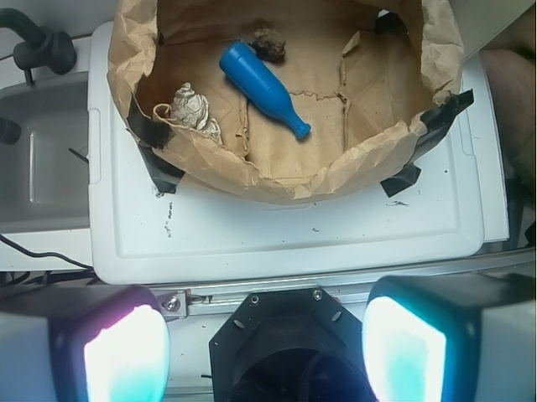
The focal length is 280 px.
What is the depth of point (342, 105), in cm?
28.4
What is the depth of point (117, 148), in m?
0.286
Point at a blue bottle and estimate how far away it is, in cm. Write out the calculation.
Position in the image: (241, 64)
Opposite edges: (227, 50), (306, 134)
Apparent size = √((306 − 227)² + (134 − 50)²) = 115 px
Real size ≈ 11.0 cm
Depth = focal length × real size ÷ apparent size = 280 × 11.0 ÷ 115 = 26.8 cm
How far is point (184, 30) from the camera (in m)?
0.277
